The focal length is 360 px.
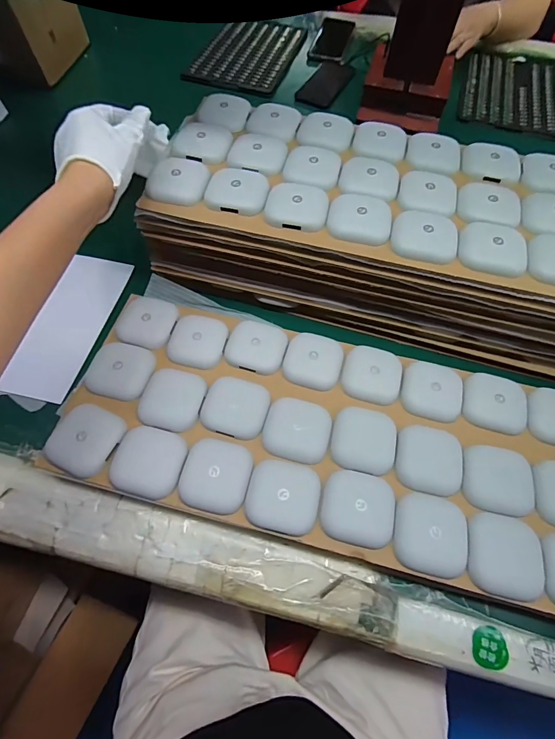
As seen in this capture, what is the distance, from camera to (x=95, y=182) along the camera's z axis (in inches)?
11.83

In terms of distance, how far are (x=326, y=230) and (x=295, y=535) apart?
0.303 meters

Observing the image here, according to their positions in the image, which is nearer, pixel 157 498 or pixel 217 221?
pixel 157 498

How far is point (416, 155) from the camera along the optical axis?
1.437ft

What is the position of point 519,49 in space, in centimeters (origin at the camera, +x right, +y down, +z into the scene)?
(54.3, -72.0, 81.8)

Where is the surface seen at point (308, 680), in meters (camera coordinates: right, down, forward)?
(0.040, 0.407, 0.475)

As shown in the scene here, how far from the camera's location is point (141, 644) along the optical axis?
1.598 feet

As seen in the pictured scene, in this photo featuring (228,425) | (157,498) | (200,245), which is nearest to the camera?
(157,498)

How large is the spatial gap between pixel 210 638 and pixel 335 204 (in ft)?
1.791

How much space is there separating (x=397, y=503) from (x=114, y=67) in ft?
3.503

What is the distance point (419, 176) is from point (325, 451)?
0.322 metres

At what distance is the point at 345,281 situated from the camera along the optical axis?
0.404 meters

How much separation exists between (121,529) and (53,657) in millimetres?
494

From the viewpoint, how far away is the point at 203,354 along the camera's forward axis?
1.349ft

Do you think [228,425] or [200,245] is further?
[200,245]

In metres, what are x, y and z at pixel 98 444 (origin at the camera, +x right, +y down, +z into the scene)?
(-0.175, 0.073, 0.357)

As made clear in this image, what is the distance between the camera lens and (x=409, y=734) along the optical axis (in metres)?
0.424

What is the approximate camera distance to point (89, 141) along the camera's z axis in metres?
0.314

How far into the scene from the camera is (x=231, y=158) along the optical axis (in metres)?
0.430

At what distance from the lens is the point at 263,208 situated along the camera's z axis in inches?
15.35

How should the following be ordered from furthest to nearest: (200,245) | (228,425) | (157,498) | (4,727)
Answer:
(4,727), (200,245), (228,425), (157,498)

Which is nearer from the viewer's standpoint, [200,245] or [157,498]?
[157,498]

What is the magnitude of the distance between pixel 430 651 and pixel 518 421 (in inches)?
9.34
